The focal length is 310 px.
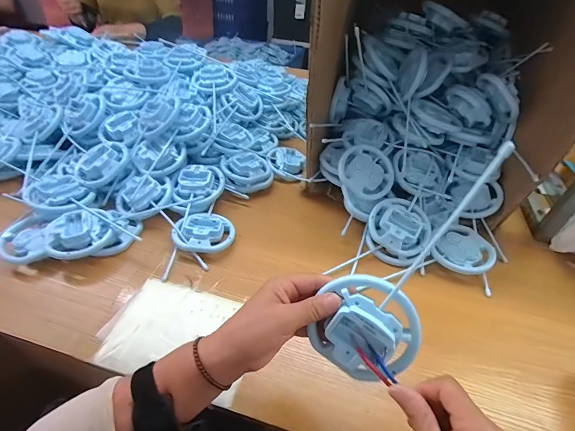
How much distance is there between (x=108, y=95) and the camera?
0.720m

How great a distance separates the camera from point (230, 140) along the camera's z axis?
0.689m

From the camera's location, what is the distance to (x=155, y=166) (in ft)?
1.976

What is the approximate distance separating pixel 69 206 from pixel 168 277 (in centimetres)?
24.5

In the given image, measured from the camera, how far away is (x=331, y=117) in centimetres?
66.5

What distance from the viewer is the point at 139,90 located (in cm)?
73.7

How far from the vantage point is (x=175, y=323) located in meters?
0.447

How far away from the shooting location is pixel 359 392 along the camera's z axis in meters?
0.387

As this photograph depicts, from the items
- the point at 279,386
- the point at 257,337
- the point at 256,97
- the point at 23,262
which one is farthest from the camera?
the point at 256,97

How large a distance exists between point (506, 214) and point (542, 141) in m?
0.133

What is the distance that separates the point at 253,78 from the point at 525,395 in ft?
2.713

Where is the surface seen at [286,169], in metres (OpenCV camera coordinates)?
(-0.001, -0.104, 0.710)

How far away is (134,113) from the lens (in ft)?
2.237

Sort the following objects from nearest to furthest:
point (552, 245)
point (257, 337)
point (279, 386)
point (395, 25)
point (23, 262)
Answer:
1. point (257, 337)
2. point (279, 386)
3. point (23, 262)
4. point (552, 245)
5. point (395, 25)

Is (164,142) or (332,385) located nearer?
(332,385)

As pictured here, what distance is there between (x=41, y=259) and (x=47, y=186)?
5.48 inches

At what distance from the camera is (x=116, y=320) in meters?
0.451

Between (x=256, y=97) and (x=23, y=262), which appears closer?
(x=23, y=262)

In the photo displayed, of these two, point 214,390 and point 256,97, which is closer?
point 214,390

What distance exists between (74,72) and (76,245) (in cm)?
56.0

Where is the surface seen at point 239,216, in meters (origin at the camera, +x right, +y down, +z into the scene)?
(-0.102, 0.003, 0.660)

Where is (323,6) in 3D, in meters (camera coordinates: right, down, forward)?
(0.050, -0.291, 0.437)

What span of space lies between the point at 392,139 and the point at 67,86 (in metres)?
0.801
